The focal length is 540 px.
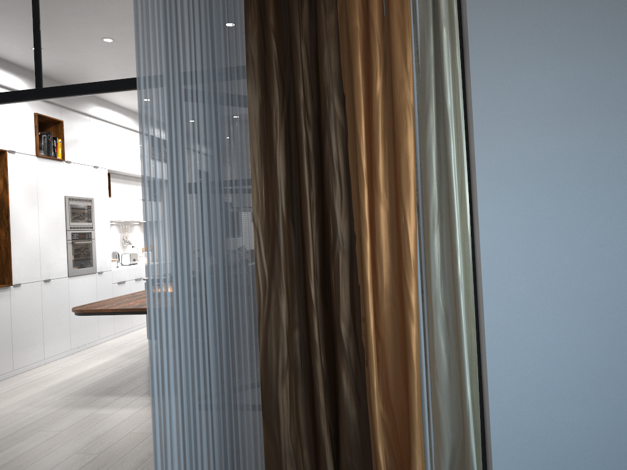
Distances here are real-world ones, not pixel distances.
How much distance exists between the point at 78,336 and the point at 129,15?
530 centimetres

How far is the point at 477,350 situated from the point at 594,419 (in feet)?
1.59

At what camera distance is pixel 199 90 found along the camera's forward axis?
7.42ft

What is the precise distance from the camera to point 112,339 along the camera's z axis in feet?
24.7

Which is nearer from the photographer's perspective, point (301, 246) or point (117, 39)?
point (301, 246)

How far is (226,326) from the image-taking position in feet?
7.39

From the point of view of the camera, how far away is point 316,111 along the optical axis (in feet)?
7.05

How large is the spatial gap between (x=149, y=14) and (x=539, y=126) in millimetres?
1657

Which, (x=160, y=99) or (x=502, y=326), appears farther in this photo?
(x=160, y=99)

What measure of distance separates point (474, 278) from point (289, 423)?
97 cm

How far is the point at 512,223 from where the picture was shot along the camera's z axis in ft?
6.81

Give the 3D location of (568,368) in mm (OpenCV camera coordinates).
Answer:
(955, 554, 2033)

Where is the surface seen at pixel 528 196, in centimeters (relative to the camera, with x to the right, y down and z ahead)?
(82, -9, 207)

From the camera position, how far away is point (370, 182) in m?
2.09

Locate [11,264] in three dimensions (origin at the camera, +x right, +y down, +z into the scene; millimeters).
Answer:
(-3188, 457, 5727)

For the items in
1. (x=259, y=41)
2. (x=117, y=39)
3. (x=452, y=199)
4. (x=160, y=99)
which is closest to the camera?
(x=452, y=199)

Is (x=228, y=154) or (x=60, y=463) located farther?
(x=60, y=463)

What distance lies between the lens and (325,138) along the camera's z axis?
2092mm

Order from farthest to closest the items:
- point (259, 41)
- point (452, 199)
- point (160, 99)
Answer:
point (160, 99), point (259, 41), point (452, 199)

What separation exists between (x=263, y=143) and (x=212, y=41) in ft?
1.78

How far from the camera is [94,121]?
7429 millimetres

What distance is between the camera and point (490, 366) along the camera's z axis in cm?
209

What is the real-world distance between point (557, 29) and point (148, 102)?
166 cm
